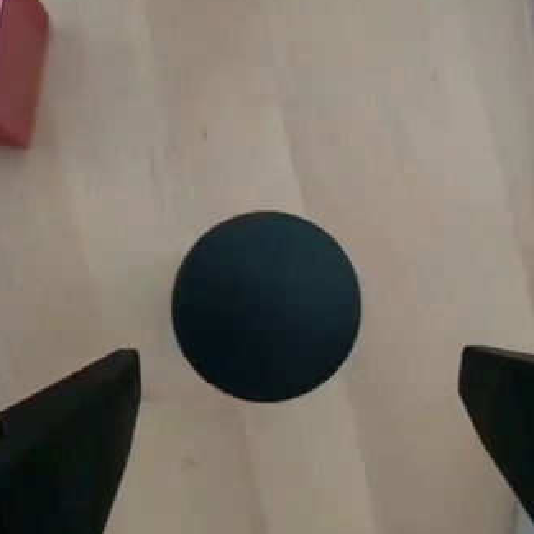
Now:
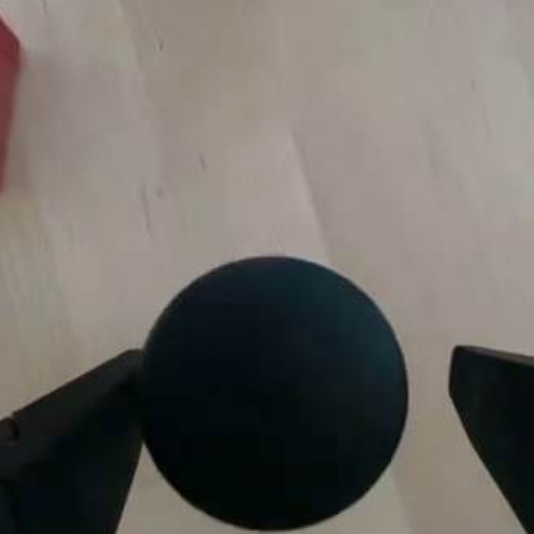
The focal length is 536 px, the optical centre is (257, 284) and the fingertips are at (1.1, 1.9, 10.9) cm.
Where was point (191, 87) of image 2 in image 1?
[196, 67]
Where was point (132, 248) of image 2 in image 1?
[140, 201]
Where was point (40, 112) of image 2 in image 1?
[64, 80]
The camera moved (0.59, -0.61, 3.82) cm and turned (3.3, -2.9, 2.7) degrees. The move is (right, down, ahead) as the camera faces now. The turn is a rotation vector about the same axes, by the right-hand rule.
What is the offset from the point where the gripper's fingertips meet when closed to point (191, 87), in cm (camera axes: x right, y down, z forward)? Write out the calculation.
Same point in image 1: (196, 67)
Lens distortion: small
Corrected for the turn = (196, 67) rotated by (-3.3, 2.9, -2.7) degrees = (215, 105)
Shift in x = 215 − 191 = 24 px
Pixels from centre = 215 − 257 = -42 px
Depth = (focal length × move right − pixels from centre × move ahead) / shift = (536 × 0.59 − (-42) × 3.82) / 24 = (316.24 − (-160.44)) / 24 = 476.68 / 24 = 19.9 cm
Right of the camera = (x − centre x) × depth / focal length = (191 − 257) × 19.9 / 536 = -2.5 cm
Down from the camera = (y − centre y) × depth / focal length = (87 − 284) × 19.9 / 536 = -7.3 cm
Offset = (right, down, depth) − fingertips = (-2.5, -7.3, 19.9) − (1.1, 1.9, 10.9) = (-3.6, -9.2, 9.0) cm
Between the fingers? no
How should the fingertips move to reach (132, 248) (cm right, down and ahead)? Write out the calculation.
Same point in image 1: (140, 201)
Lens distortion: small
Corrected for the turn = (140, 201) rotated by (-3.3, 2.9, -2.7) degrees = (166, 238)
Shift in x = 166 − 132 = 34 px
Pixels from centre = 166 − 257 = -91 px
Depth = (focal length × move right − pixels from centre × move ahead) / shift = (536 × 0.59 − (-91) × 3.82) / 34 = (316.24 − (-347.62)) / 34 = 663.86 / 34 = 19.5 cm
Right of the camera = (x − centre x) × depth / focal length = (132 − 257) × 19.5 / 536 = -4.5 cm
Down from the camera = (y − centre y) × depth / focal length = (248 − 284) × 19.5 / 536 = -1.3 cm
Offset = (right, down, depth) − fingertips = (-4.5, -1.3, 19.5) − (1.1, 1.9, 10.9) = (-5.6, -3.2, 8.6) cm
Between the fingers? no
